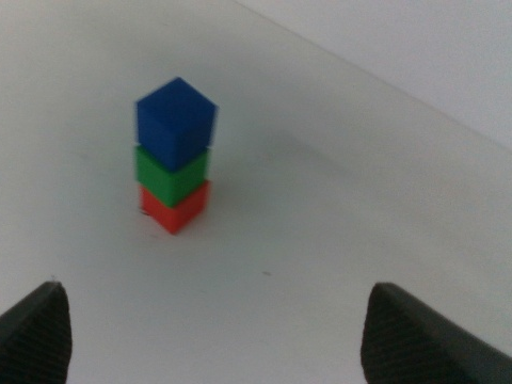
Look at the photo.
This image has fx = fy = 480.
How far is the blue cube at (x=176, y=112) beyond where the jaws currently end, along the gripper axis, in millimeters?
Approx. 290 millimeters
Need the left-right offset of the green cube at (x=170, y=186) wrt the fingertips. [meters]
0.026 meters to the left
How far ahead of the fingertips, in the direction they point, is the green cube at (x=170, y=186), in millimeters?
Approx. 306 millimeters
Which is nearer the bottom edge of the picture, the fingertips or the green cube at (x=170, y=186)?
The fingertips
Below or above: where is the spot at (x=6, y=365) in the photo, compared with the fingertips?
Below
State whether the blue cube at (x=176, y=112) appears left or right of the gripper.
Left
